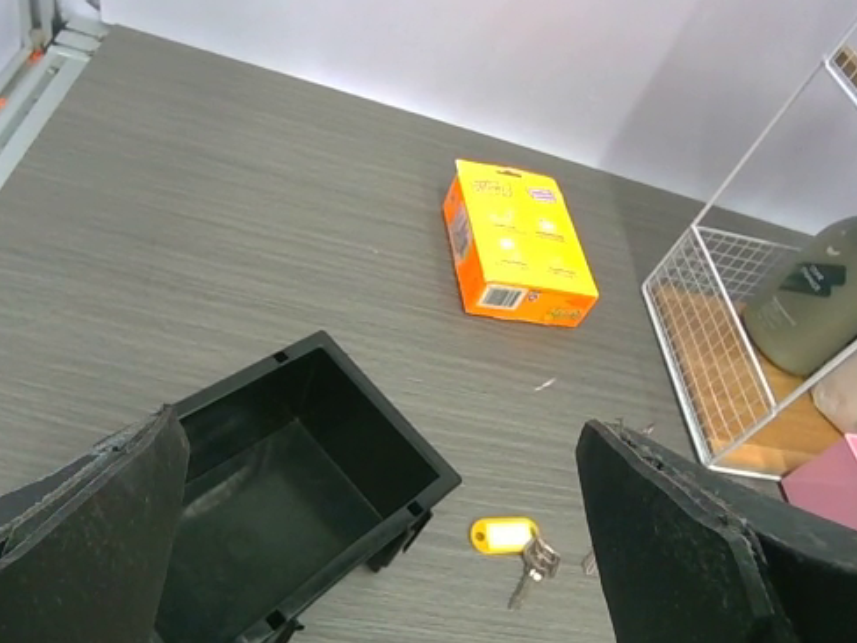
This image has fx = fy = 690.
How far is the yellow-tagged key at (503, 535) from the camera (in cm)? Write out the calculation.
Physical size ≈ 4.2 cm
Opposite edges: (471, 535), (534, 535)
Size in the image = 534 - 471 = 63 px
Depth = focal length * physical size / size in the image = 690 * 4.2 / 63 = 46.0 cm
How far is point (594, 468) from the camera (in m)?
0.148
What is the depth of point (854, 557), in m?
0.074
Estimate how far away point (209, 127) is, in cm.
60.8
